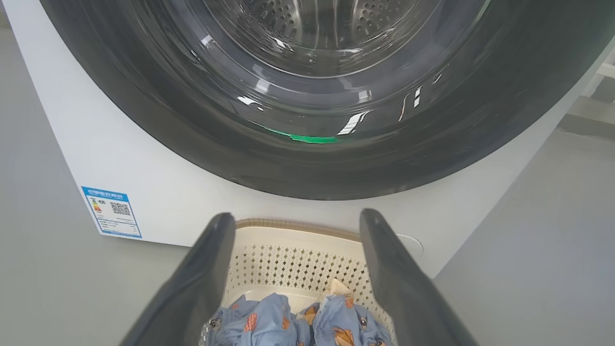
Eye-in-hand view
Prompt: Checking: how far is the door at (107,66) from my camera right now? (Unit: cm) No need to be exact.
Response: 28 cm

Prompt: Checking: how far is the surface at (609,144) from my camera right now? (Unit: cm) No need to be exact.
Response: 110 cm

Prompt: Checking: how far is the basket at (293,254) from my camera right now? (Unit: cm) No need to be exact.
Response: 48 cm

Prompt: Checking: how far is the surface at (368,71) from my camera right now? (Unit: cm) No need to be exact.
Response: 34 cm

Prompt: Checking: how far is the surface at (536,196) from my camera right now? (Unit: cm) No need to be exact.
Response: 81 cm

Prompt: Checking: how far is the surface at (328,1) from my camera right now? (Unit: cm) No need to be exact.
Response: 31 cm

